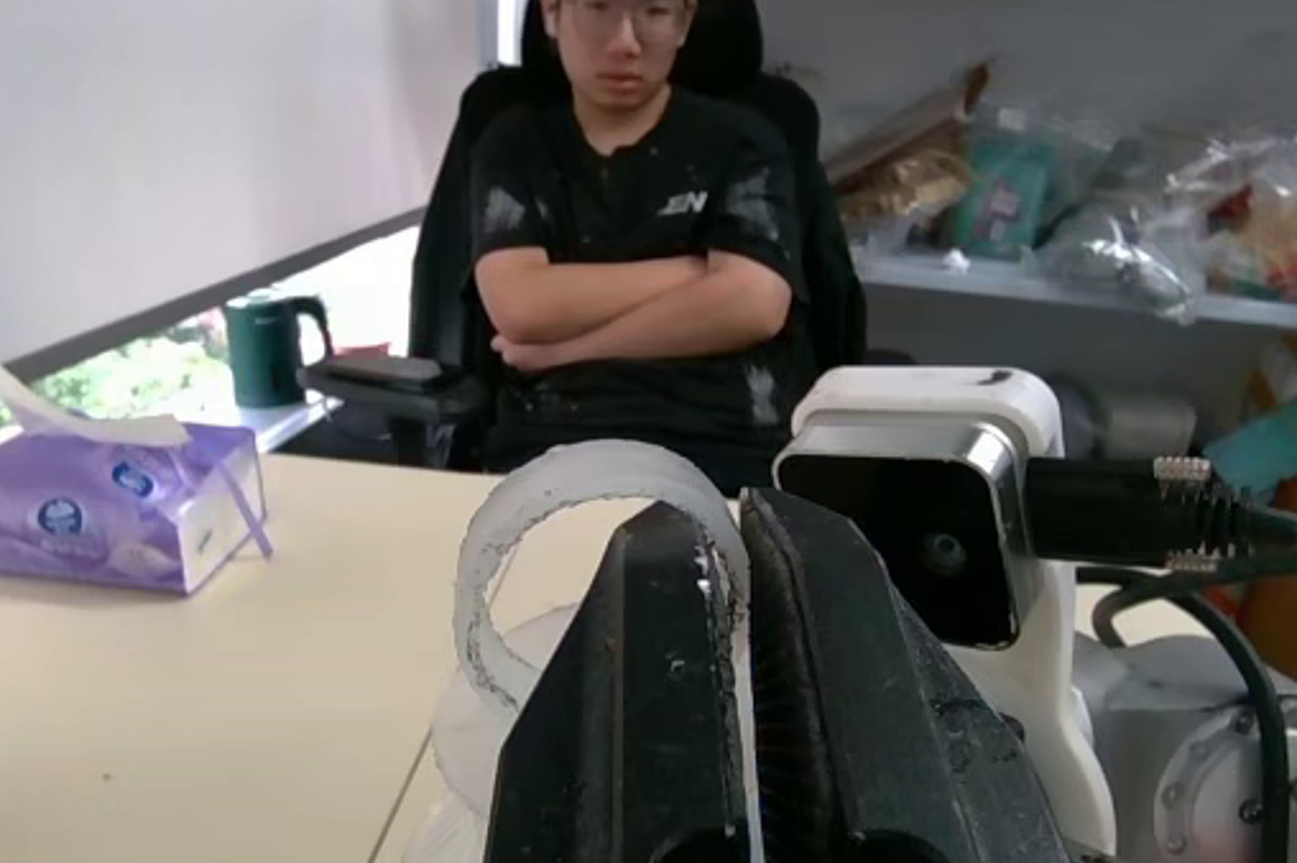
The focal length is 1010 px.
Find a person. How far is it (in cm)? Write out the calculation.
Pixel: (639, 215)
Endpoints: (471, 183), (795, 183)
Apparent size = 795 - 471 = 324 px
Physical size: about 37.7 cm
Depth = focal length * physical size / apparent size = 1010 * 37.7 / 324 = 117.5 cm
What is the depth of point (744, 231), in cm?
111.9
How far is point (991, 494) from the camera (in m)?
0.17
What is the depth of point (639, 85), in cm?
108.1
